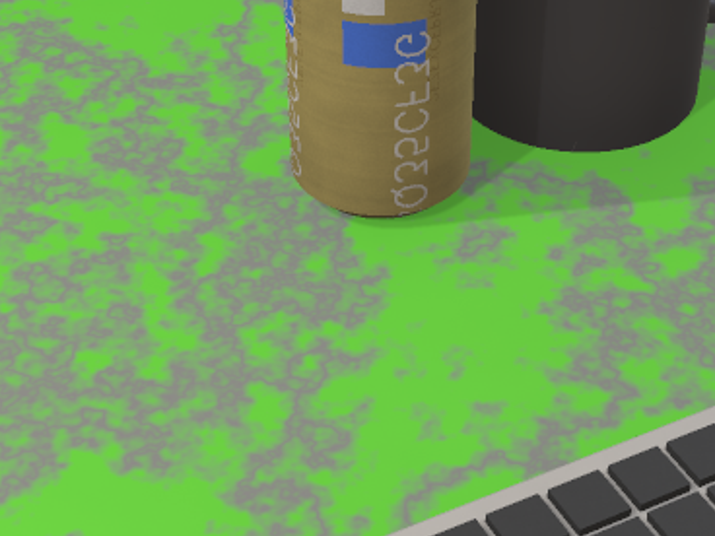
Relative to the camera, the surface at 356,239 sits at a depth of 56.7 centimetres.
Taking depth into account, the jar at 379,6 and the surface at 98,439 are 15.1 centimetres apart.
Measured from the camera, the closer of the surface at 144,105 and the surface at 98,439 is the surface at 98,439.
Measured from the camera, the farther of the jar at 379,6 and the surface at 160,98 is the surface at 160,98.
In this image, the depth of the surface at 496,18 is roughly 58.5 centimetres.
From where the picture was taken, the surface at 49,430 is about 50.2 centimetres away.
